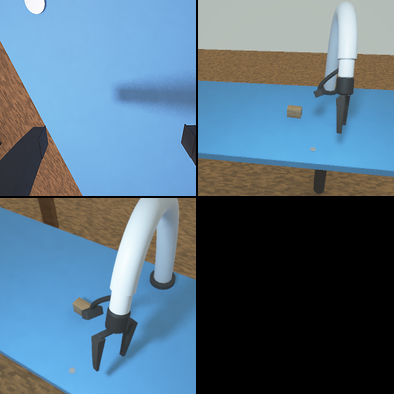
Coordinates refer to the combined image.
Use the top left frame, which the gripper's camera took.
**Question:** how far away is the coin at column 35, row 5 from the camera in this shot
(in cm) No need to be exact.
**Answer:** 16 cm.

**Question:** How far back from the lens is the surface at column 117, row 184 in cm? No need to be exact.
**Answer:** 25 cm.

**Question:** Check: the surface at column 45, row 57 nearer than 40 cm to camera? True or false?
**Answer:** True.

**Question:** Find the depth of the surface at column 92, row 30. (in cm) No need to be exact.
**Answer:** 16 cm.

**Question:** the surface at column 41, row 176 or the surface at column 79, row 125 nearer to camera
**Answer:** The surface at column 79, row 125.

